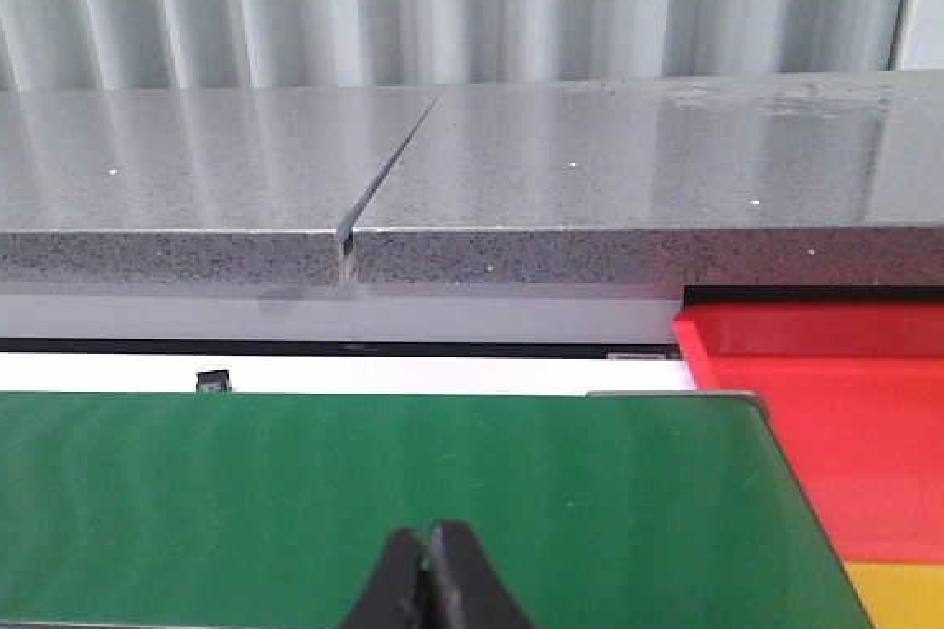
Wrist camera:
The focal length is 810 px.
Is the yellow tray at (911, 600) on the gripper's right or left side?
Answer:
right
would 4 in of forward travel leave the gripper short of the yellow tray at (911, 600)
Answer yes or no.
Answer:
yes
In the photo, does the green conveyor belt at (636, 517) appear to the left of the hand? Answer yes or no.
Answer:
no
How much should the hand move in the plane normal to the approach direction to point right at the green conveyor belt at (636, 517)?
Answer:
0.073 m right, 0.084 m down
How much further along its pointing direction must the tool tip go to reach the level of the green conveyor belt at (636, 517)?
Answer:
approximately 0.160 m
